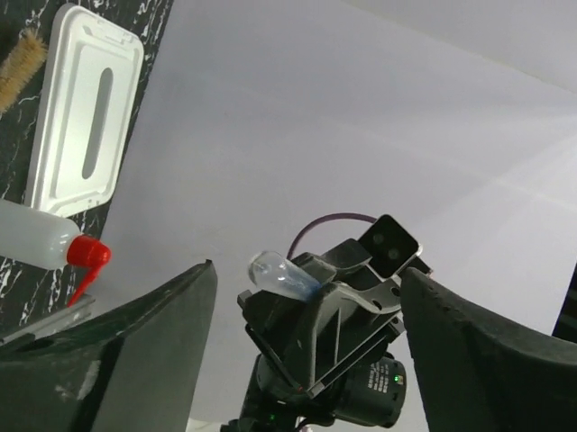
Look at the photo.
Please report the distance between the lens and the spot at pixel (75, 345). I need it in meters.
~0.069 m
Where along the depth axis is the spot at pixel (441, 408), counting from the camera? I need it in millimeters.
~97 mm
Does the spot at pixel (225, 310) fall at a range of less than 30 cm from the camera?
No
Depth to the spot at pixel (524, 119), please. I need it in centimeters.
~80.9 cm
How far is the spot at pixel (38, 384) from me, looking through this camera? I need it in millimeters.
~55 mm
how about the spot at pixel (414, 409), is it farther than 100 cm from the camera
No
